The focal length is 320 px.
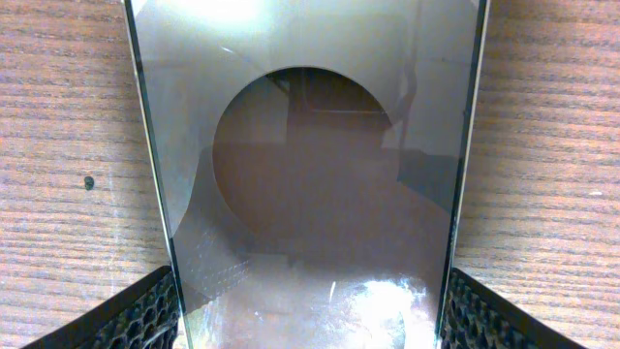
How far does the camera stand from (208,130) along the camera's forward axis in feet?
0.270

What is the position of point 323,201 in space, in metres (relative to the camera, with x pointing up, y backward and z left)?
(-0.007, -0.088, -0.003)

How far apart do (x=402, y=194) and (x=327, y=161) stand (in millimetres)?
23

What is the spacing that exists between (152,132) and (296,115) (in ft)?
0.127

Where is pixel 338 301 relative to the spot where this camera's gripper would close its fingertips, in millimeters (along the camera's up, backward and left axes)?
(-6, -3, -9)

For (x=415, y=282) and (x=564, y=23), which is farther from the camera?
(x=415, y=282)

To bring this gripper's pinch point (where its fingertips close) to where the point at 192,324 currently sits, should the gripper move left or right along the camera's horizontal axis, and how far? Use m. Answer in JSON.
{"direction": "left", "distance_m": 0.038}

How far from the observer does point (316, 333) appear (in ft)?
0.335

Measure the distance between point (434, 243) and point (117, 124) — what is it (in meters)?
0.094

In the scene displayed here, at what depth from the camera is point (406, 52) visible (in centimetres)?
7.5

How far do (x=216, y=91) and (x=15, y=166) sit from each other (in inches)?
2.47

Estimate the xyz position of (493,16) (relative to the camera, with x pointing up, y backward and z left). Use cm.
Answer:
(3.7, -7.3, -4.3)

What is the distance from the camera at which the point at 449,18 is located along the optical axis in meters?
0.073

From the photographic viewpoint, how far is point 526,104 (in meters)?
0.080

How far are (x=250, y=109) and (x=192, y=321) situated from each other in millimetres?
72

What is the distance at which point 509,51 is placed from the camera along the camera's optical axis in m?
0.076

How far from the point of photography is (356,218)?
9.0 cm

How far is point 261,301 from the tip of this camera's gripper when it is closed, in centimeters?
1.7

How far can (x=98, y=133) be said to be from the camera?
8.4 centimetres

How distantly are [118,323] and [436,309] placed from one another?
0.288 ft

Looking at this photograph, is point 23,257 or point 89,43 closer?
point 89,43

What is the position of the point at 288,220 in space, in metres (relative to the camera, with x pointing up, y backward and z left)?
(-0.013, -0.090, 0.007)

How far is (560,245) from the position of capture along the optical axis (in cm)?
9.3

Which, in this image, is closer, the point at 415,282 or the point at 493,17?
the point at 493,17
